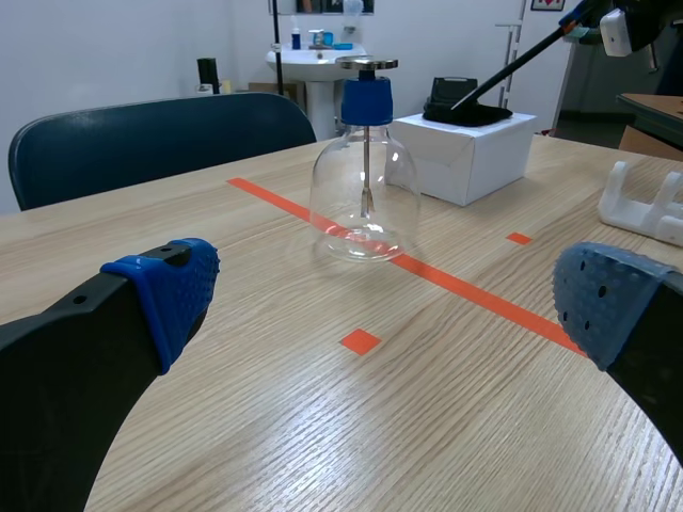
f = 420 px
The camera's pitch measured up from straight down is 60°.
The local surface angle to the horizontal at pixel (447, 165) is 90°.
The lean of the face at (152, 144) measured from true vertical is 31°.
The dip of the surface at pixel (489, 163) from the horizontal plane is 89°.
